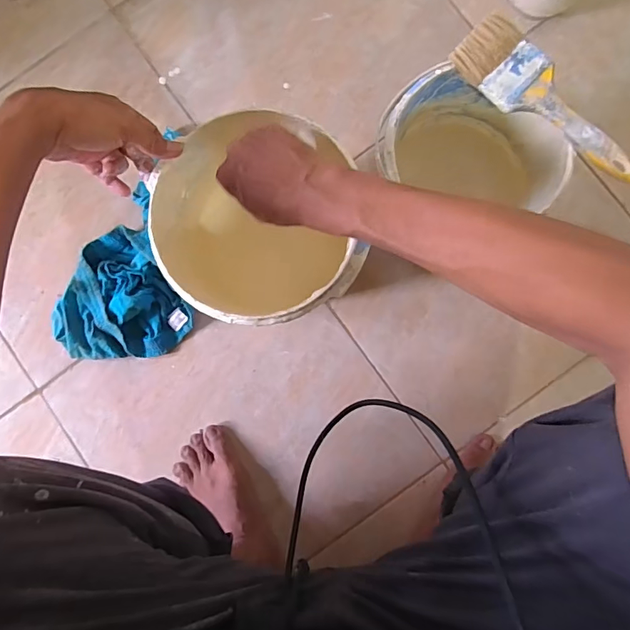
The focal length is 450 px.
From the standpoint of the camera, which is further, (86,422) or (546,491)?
(86,422)

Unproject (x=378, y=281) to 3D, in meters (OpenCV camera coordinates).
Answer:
(0.084, -0.047, 0.601)

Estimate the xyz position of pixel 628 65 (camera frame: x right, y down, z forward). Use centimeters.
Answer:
(41.4, -33.1, 58.4)

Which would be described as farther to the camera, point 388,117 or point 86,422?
point 86,422

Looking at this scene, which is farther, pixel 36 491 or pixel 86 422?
pixel 86 422

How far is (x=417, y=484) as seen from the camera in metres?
0.59

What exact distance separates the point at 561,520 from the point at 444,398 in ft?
1.05

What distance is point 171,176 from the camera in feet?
1.42

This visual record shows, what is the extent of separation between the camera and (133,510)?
1.067ft

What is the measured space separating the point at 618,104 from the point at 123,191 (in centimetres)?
63.9

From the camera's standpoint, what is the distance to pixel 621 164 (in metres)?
0.41

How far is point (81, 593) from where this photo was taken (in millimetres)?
271

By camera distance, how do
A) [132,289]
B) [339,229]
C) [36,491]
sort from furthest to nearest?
[132,289] → [339,229] → [36,491]

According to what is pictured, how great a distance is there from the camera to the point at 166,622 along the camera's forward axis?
31.0 centimetres

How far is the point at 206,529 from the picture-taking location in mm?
434

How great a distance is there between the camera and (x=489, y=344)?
23.13 inches

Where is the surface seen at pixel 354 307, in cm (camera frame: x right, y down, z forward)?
(5.3, -1.1, 60.2)

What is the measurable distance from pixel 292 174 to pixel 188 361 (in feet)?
1.12

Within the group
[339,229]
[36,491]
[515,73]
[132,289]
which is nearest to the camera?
[36,491]

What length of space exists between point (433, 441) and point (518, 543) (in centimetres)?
30.6

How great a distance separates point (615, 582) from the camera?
0.821 feet

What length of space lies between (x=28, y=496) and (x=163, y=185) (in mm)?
281

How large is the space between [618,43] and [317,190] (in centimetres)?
53.3
